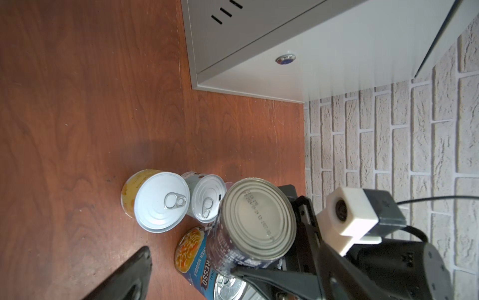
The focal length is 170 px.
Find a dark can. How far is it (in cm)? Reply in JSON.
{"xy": [251, 235], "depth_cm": 15.1}
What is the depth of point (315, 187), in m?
0.783
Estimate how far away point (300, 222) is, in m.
0.203
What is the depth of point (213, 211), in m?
0.291
